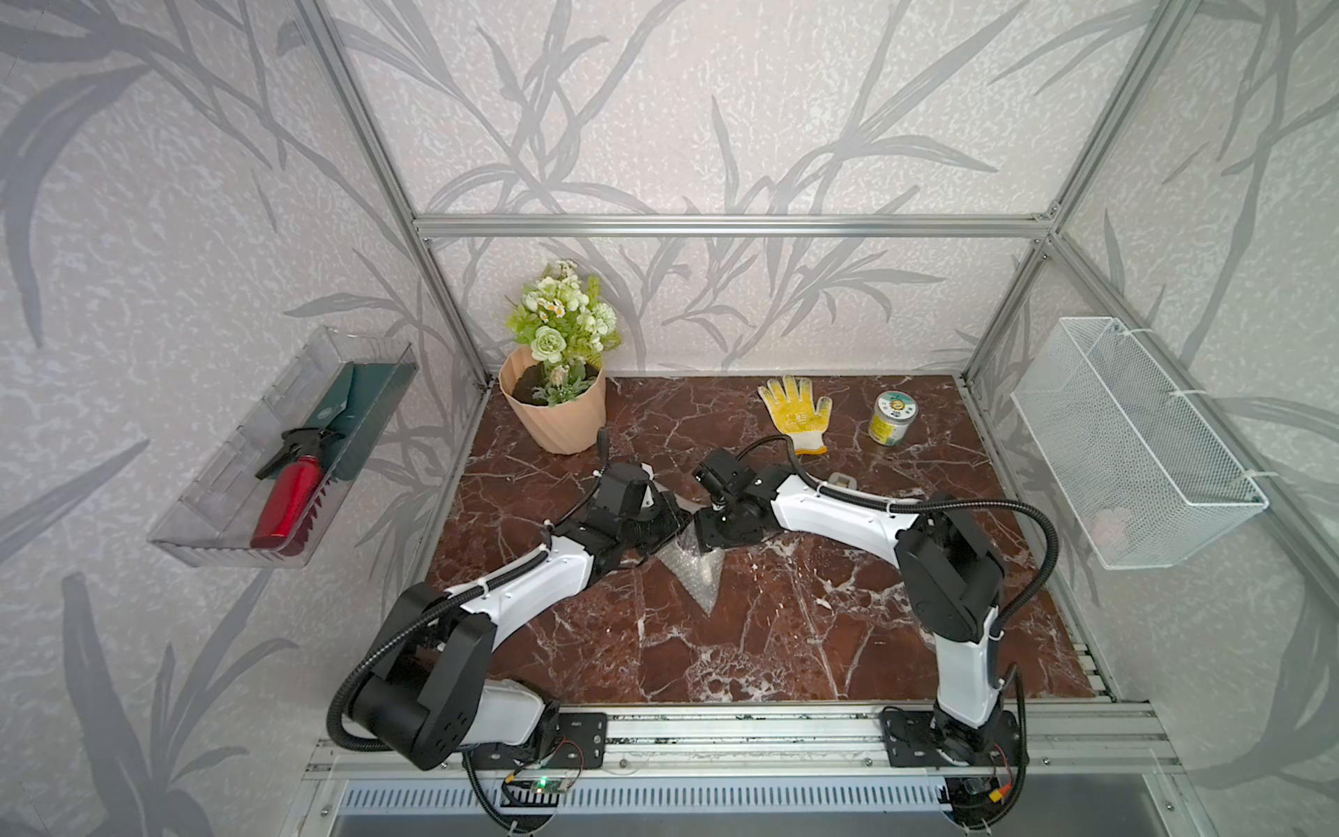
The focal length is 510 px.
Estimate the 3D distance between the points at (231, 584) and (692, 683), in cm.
62.3
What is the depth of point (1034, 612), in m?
0.875
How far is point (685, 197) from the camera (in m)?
0.943
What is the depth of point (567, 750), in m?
0.737
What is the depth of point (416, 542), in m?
1.010
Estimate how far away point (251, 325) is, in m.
0.645
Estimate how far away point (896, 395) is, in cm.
106.9
